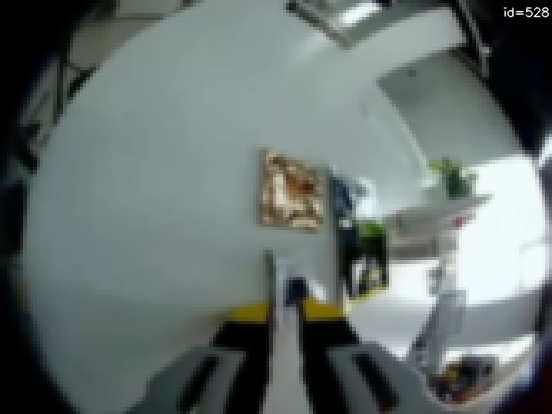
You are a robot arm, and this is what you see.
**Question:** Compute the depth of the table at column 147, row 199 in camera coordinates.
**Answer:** ~8.8 cm

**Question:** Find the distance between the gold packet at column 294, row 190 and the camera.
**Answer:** ~15.2 cm

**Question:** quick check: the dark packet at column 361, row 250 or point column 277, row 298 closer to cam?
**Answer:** Point column 277, row 298

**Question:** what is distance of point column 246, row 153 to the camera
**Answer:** ~13.6 cm

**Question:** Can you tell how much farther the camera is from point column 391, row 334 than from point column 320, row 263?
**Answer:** ~7.6 cm

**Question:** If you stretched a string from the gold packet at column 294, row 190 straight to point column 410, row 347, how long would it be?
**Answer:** ~53.9 cm

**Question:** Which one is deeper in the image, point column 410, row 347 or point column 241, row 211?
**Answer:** Point column 410, row 347

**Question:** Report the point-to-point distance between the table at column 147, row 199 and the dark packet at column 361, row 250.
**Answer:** ~20.5 cm

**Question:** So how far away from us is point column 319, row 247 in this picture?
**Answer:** ~16.3 cm

